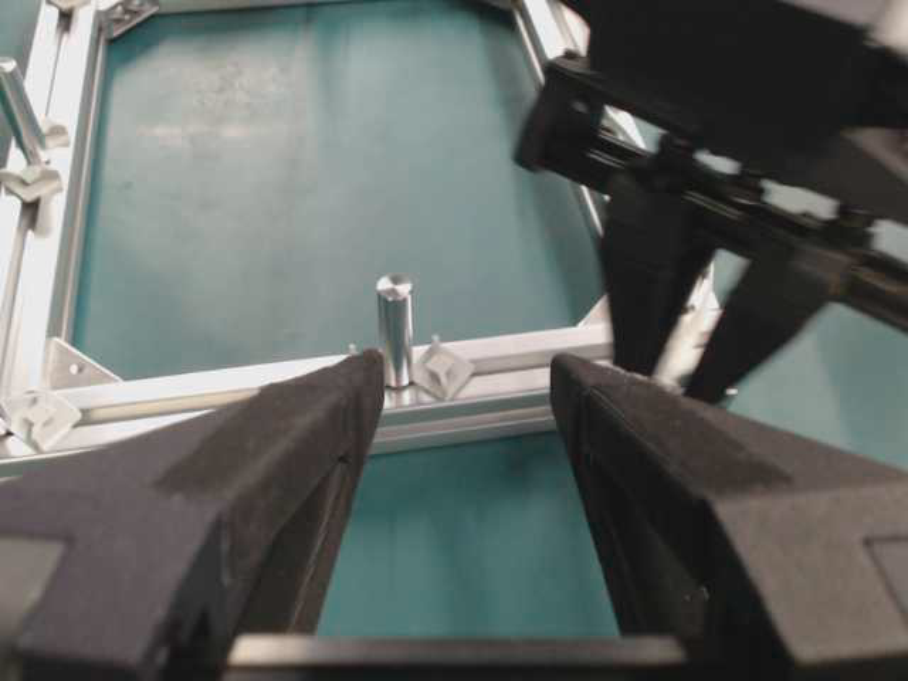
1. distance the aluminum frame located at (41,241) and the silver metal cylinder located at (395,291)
Around 18.5 cm
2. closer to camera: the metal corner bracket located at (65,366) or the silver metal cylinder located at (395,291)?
The silver metal cylinder
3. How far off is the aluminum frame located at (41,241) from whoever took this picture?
Around 39.6 cm
